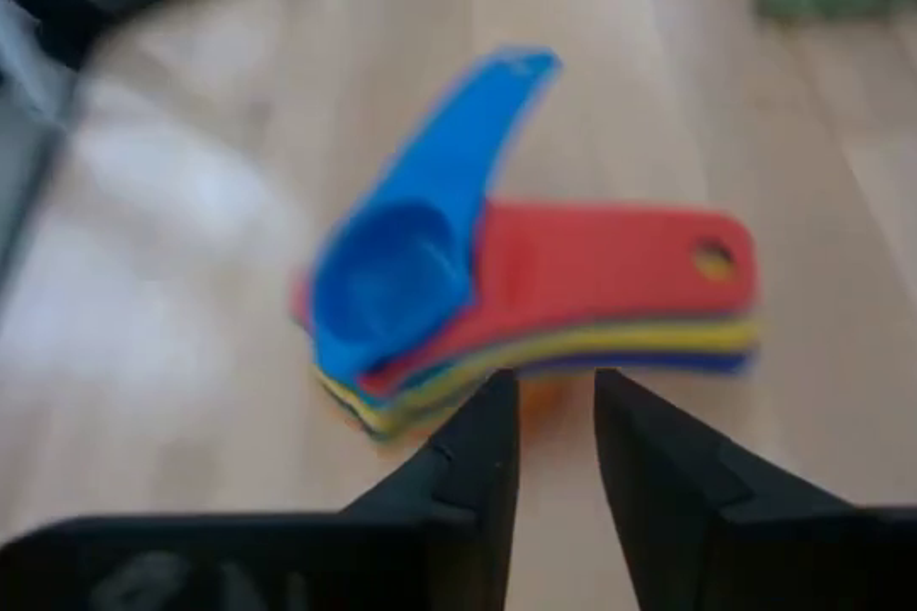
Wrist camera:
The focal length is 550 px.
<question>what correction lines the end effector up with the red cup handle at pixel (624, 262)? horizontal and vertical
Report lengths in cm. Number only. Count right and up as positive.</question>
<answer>+2.0, +1.4</answer>
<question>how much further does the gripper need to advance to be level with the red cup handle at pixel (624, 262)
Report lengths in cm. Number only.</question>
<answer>4.8</answer>
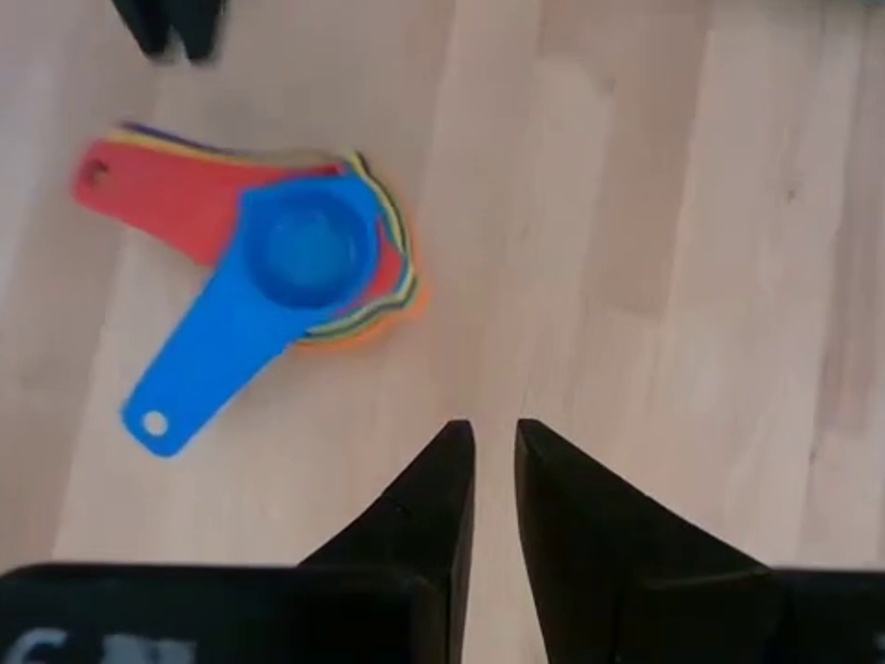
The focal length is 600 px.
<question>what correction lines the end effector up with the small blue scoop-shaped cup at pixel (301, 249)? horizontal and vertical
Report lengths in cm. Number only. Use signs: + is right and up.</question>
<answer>-6.4, +0.7</answer>
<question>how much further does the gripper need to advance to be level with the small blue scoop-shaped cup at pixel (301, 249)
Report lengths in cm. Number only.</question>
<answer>14.0</answer>
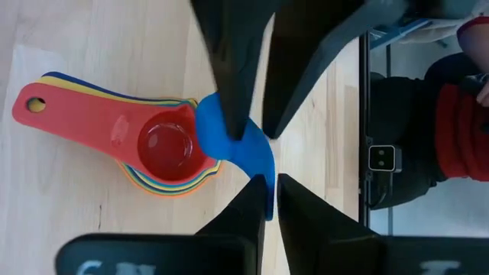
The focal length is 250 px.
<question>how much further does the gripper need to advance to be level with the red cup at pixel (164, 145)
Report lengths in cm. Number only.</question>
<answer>9.7</answer>
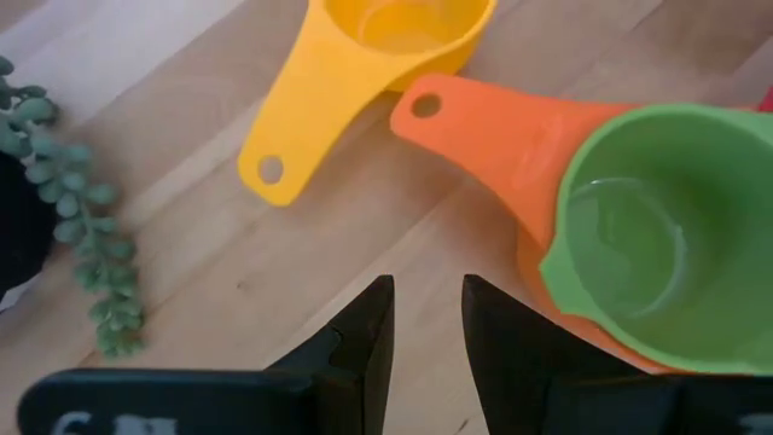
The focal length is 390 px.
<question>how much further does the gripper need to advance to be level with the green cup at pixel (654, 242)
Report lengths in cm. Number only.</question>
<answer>4.9</answer>
